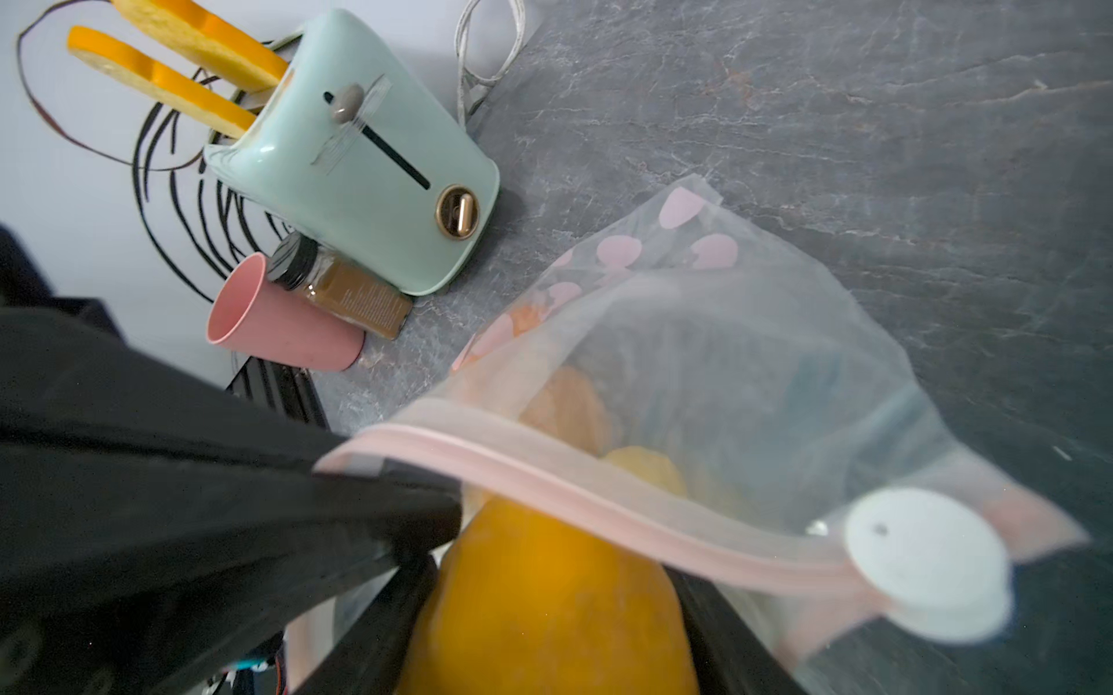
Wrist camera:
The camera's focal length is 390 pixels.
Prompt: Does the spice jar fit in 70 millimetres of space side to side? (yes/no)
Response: yes

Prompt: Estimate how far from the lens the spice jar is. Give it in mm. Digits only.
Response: 295

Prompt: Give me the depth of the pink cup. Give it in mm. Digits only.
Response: 304

